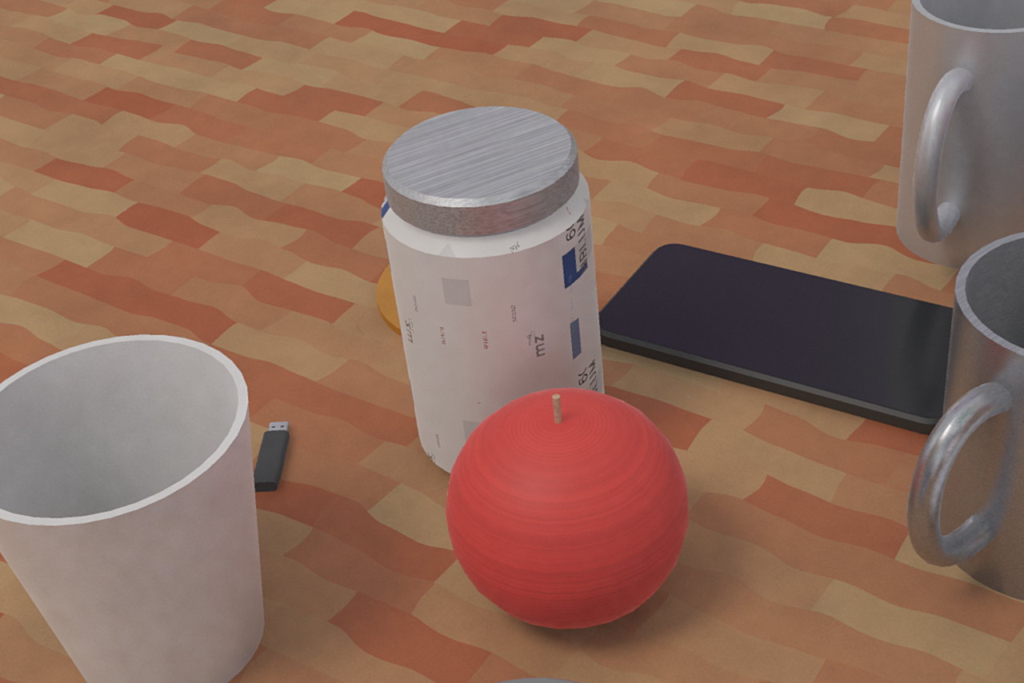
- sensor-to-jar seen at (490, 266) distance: 0.502m
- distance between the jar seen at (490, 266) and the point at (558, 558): 0.103m
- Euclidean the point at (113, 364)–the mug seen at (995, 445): 0.289m
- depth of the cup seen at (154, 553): 0.445m
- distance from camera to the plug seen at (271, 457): 0.587m
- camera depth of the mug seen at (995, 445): 0.471m
